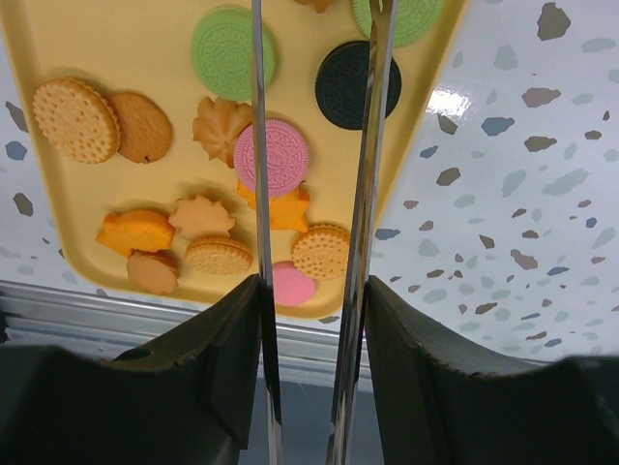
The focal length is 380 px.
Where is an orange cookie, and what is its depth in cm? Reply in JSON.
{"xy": [145, 125], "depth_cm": 22.0}
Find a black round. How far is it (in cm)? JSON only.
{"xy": [342, 73], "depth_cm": 19.7}
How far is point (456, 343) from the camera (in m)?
0.082
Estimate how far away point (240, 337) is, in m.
0.097
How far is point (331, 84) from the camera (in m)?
0.201
